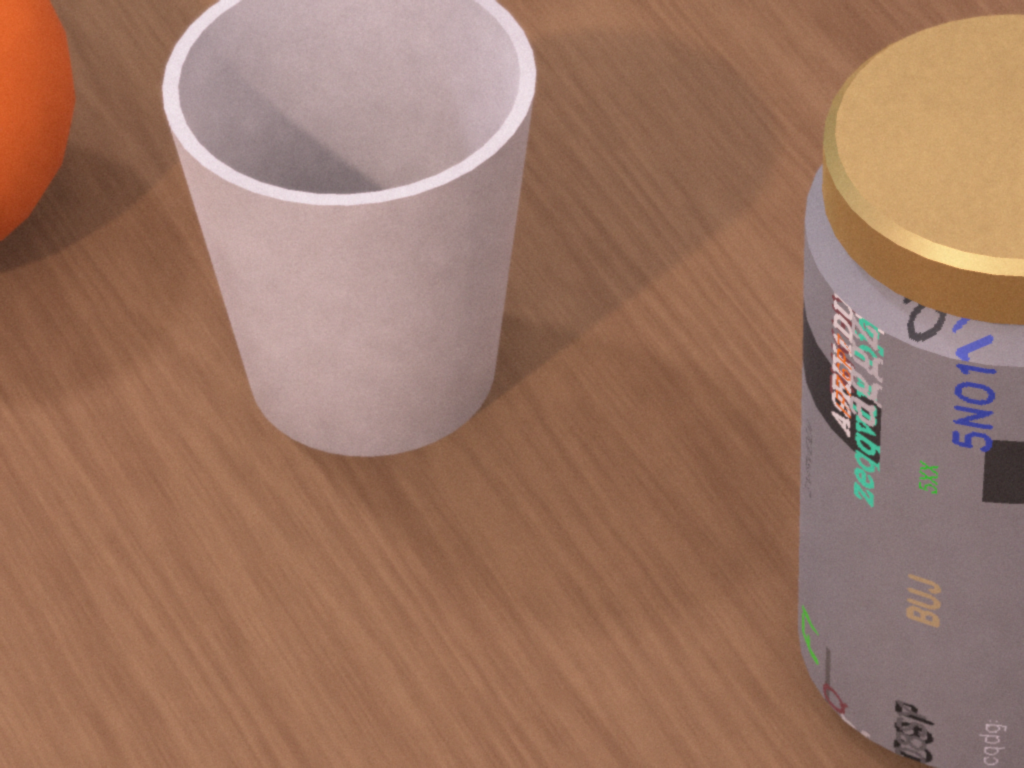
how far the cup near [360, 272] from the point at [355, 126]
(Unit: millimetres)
63 mm.
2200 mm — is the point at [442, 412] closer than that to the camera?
Yes.
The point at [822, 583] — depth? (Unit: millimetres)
797 mm.
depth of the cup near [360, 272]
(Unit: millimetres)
828 mm.
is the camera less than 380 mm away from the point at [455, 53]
No.
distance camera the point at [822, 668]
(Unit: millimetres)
812 mm.
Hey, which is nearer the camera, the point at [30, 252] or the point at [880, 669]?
The point at [880, 669].
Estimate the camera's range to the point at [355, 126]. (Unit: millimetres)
882 mm.
